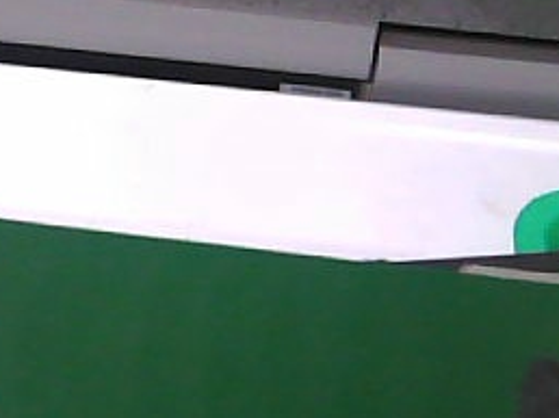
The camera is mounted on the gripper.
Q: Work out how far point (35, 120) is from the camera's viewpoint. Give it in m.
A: 0.540 metres
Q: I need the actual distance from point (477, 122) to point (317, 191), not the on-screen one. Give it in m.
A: 0.107 metres
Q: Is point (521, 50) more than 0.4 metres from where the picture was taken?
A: yes
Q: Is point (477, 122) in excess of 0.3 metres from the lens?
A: yes
